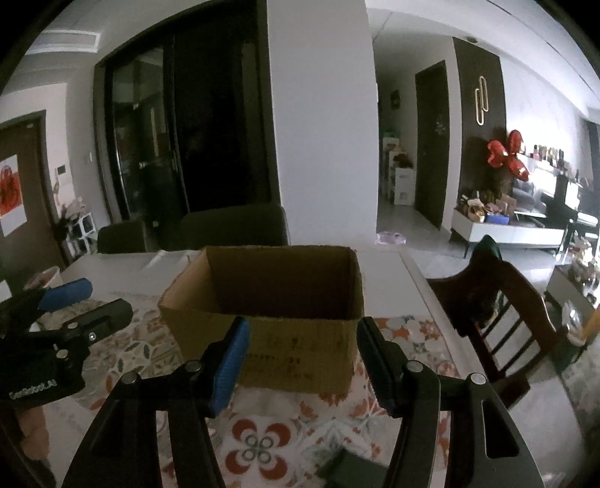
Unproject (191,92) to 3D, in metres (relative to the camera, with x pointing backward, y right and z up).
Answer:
(-1.131, -0.757, 1.119)

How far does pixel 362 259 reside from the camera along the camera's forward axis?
1.894ft

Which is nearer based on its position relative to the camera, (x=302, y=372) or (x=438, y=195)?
(x=302, y=372)

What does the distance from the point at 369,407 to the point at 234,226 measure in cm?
61.8

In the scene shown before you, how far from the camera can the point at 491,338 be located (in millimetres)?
398

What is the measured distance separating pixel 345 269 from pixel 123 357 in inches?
17.37

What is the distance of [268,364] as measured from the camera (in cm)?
24.3

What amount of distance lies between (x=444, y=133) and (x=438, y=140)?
0.18m

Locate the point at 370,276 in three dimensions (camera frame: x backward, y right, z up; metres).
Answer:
(-0.510, 0.151, -0.041)

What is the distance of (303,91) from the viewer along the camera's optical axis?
1.03 meters

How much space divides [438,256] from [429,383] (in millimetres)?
2256

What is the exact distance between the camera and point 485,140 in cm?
157.7

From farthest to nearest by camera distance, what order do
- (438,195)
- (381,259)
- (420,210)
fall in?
(420,210)
(438,195)
(381,259)

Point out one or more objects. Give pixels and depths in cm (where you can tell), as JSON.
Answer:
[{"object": "wooden chair", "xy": [499, 300], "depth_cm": 41.3}, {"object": "dark packet", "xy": [353, 469]}]

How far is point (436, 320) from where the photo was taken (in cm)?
36.6

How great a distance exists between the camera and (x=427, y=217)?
2.78 m

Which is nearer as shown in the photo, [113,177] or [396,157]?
[113,177]

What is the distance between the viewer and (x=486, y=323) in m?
0.45
